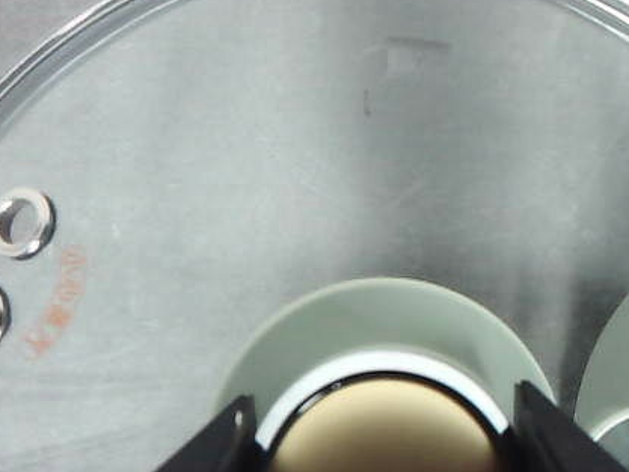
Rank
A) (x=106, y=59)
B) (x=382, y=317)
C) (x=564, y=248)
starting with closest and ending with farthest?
(x=382, y=317) → (x=564, y=248) → (x=106, y=59)

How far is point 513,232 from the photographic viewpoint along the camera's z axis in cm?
38.0

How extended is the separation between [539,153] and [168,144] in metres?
0.212

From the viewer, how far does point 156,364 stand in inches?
15.24

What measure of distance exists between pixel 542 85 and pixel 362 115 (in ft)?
0.350

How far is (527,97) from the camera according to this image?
0.389 metres

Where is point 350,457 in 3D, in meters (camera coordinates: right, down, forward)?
(0.005, 0.029, 0.091)

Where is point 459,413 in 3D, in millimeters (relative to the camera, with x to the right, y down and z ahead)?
(20, 24, 91)

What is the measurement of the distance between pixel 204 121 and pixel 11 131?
227 millimetres

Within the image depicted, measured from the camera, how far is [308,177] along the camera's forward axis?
393 mm

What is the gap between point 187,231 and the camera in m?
0.395

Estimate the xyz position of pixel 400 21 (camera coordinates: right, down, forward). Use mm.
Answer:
(50, -126, 400)

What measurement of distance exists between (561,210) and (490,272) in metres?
0.055

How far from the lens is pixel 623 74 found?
385 mm

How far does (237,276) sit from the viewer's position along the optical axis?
0.389 metres

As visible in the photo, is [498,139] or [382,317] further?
[498,139]

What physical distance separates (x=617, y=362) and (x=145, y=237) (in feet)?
0.842

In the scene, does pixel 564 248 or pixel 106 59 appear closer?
pixel 564 248

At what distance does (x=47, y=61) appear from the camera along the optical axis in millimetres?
175

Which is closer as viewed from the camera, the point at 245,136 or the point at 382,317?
the point at 382,317

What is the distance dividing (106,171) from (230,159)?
2.71 inches

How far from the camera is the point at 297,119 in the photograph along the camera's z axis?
1.305 ft

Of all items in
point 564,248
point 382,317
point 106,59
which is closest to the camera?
point 382,317
